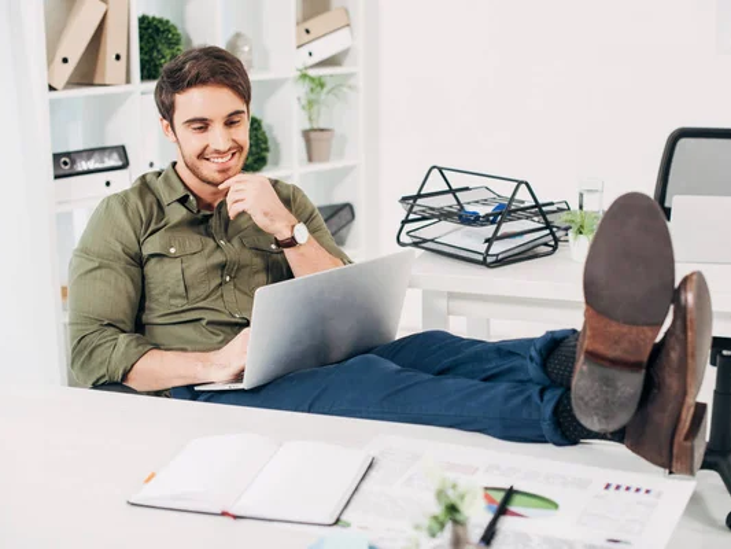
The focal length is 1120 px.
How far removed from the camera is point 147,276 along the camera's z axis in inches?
95.5

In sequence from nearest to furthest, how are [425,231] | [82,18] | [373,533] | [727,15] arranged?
[373,533], [425,231], [82,18], [727,15]

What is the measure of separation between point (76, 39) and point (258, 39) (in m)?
1.15

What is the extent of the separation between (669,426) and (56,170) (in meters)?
2.25

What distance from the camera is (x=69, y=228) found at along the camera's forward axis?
3753 mm

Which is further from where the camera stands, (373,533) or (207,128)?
(207,128)

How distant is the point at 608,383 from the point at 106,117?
7.97 ft

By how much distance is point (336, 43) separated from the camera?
450 cm

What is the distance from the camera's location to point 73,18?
3341 mm

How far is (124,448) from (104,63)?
6.70 feet

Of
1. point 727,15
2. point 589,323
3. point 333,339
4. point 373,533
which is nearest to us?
point 373,533

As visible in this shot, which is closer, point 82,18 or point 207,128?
point 207,128

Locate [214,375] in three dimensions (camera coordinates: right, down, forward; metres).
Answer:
(-0.29, 0.20, 2.19)

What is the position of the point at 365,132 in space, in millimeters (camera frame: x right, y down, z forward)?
(0, -603, 4758)

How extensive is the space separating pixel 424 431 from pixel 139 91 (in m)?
2.14

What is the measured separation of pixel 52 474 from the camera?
1568mm

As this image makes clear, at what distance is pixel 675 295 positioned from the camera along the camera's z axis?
62.0 inches

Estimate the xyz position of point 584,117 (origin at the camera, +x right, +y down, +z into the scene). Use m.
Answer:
(0.86, -0.61, 4.37)

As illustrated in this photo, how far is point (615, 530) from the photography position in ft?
4.52

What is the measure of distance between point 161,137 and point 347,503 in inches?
104

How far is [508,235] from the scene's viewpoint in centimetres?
258

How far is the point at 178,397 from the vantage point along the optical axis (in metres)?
2.22

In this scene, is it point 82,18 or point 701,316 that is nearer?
point 701,316
